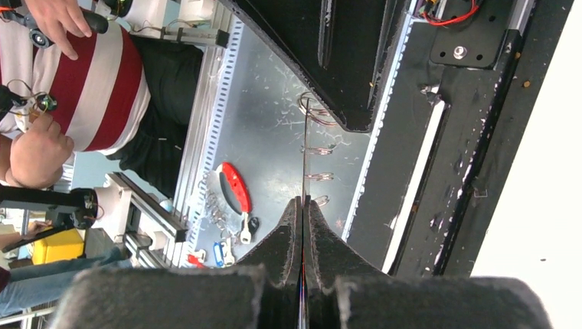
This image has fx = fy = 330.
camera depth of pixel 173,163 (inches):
38.3
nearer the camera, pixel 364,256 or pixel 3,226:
pixel 364,256
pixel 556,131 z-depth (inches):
11.7
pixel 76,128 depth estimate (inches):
33.0
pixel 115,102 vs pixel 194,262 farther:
pixel 115,102
